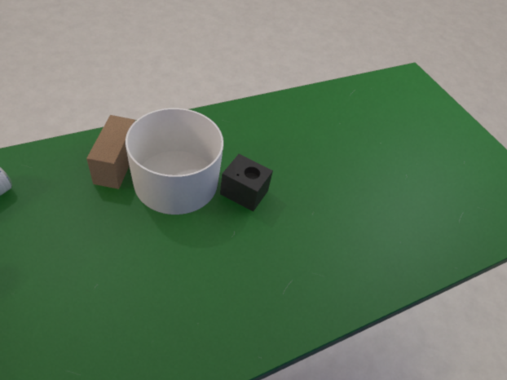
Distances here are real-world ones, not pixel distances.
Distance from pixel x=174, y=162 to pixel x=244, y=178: 16.1 cm
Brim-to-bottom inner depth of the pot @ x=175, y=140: 10.4 cm
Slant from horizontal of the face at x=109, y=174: 90 deg
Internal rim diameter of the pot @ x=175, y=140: 15.6 cm
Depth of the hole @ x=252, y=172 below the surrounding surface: 1.7 cm
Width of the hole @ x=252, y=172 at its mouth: 2.9 cm
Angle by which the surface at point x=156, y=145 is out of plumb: 3 deg
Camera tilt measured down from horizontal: 51 deg
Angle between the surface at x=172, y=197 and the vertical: 2 deg
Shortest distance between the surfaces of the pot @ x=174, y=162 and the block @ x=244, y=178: 0.7 cm
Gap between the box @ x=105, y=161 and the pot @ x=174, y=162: 1.4 cm
